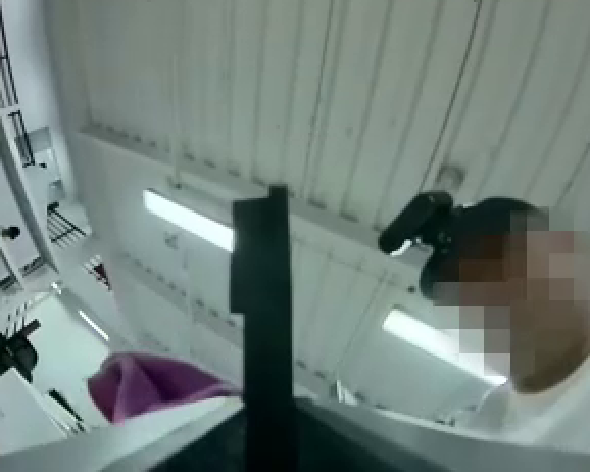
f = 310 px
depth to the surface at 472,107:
1.41 meters.
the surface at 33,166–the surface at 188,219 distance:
7.77 meters.
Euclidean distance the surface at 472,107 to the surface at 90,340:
6.47 meters.
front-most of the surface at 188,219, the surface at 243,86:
The surface at 243,86.
